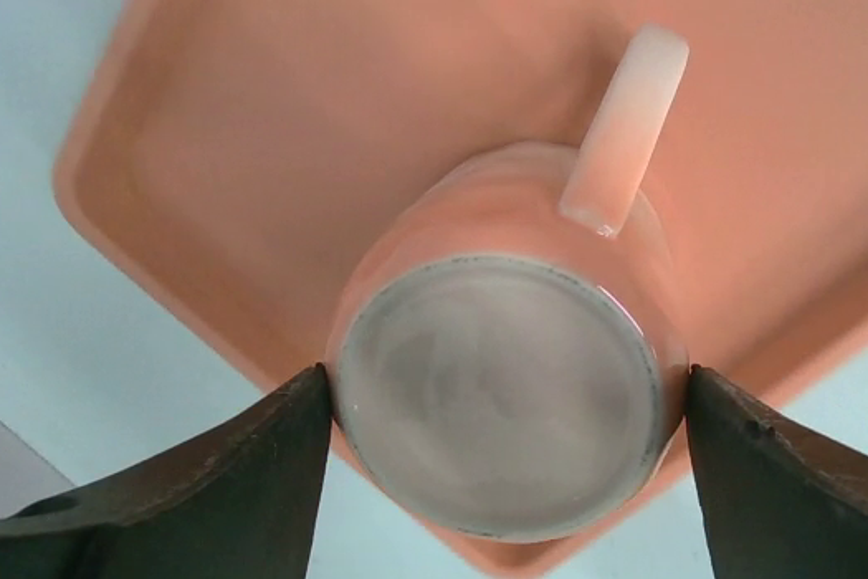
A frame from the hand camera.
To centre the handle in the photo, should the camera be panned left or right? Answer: right
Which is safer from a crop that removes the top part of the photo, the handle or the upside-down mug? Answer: the upside-down mug
